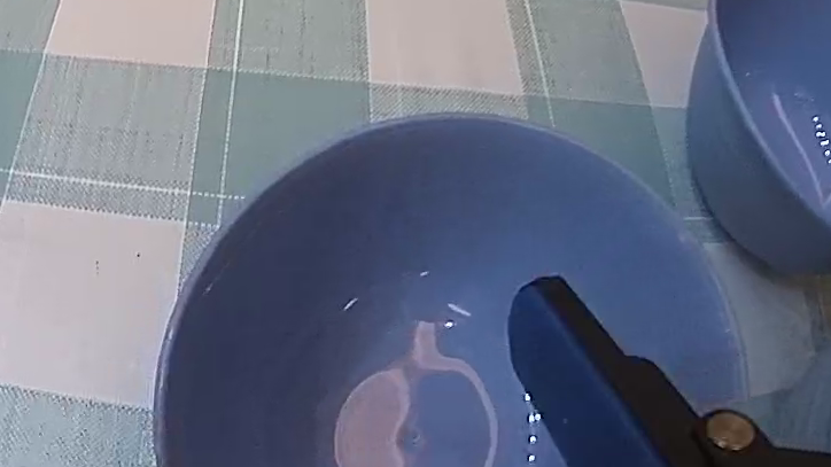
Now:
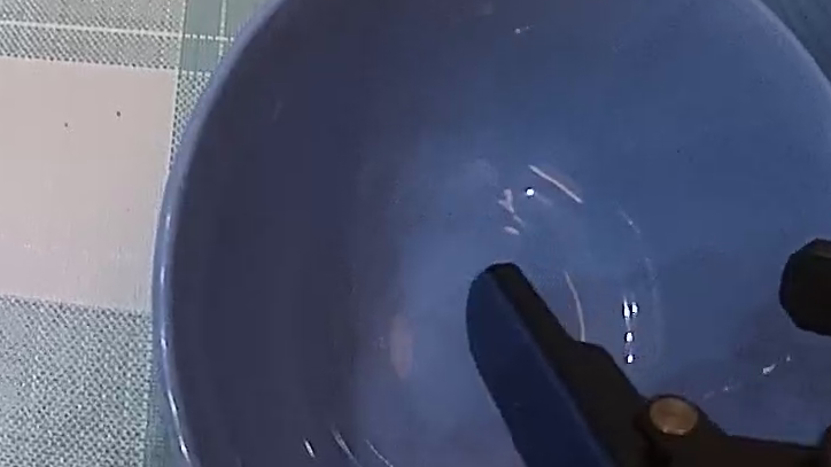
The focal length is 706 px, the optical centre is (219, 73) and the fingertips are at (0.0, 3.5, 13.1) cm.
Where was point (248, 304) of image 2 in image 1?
[223, 410]
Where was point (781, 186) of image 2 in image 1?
[667, 332]
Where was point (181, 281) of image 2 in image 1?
[174, 387]
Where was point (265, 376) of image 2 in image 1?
[236, 460]
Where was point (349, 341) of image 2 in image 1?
[307, 436]
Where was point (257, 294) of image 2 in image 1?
[230, 403]
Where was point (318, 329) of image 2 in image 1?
[280, 428]
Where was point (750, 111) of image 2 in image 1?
[641, 273]
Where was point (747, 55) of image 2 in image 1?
[638, 229]
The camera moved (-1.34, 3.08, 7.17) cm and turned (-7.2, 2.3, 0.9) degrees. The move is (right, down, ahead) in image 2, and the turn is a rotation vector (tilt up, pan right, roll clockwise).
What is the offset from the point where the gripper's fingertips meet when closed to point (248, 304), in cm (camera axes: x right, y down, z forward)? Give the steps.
Same point in image 1: (223, 410)
Lens distortion: large, but it mostly cancels out here
With the camera's turn undone = (223, 410) rotated by (7.2, -2.3, -0.9) degrees = (199, 307)
Parallax in x = 199 - 248 = -49 px
Pixels from centre = 199 - 219 = -20 px
Depth = (focal length * move right - pixels from centre * move ahead) / parallax = (706 * (-1.34) - (-20) * 7.17) / (-49) = (-946.04 - (-143.4)) / (-49) = -802.64 / (-49) = 16.4 cm
Right of the camera ~ 0.7 cm
Down from the camera ~ 5.6 cm
From the fingertips = (right, down, depth) - fingertips = (0.7, 5.6, 16.4) - (0.0, 3.5, 13.1) = (0.7, 2.1, 3.3) cm
Would the fingertips close on that exact spot? no
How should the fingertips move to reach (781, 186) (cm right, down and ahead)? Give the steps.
Same point in image 1: (667, 332)
Lens distortion: too large to triangulate
Depth ~ 16.4 cm
Right of the camera ~ 17.3 cm
Down from the camera ~ 3.5 cm
From the fingertips = (right, down, depth) - fingertips = (17.3, 3.5, 16.4) - (0.0, 3.5, 13.1) = (17.3, 0.0, 3.3) cm
Would the fingertips close on that exact spot? no
